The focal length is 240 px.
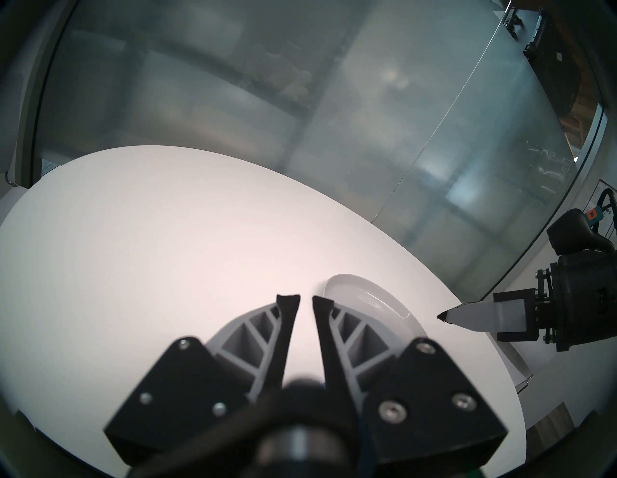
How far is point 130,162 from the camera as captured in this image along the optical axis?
355mm

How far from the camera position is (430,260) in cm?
128.8

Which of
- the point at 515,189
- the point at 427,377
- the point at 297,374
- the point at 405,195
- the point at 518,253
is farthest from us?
the point at 518,253

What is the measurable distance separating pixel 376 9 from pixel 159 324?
984 mm

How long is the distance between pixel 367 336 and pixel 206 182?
43.5cm

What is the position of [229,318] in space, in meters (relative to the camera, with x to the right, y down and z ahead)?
(-0.075, 0.079, 0.222)

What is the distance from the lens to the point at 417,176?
97.9cm

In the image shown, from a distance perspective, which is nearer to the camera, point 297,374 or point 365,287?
point 297,374

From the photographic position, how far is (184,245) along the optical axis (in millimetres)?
270

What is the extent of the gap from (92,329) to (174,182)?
0.941ft

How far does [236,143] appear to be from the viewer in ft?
2.603

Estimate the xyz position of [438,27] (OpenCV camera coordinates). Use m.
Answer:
(0.464, -0.743, 0.665)

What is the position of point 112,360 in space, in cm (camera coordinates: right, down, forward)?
(-13.6, 8.6, 13.7)

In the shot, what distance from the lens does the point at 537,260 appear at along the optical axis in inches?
56.00

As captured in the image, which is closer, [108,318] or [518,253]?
[108,318]

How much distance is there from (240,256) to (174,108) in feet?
2.203

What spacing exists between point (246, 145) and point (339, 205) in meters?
0.387

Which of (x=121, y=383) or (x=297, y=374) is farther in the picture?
(x=297, y=374)

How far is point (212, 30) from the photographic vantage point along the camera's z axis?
0.589m

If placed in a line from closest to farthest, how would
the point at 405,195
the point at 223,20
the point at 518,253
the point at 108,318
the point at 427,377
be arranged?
the point at 427,377 < the point at 108,318 < the point at 223,20 < the point at 405,195 < the point at 518,253

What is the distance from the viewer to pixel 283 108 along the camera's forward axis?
759mm

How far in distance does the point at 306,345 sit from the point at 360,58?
86.3 cm

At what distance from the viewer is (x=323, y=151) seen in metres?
0.862
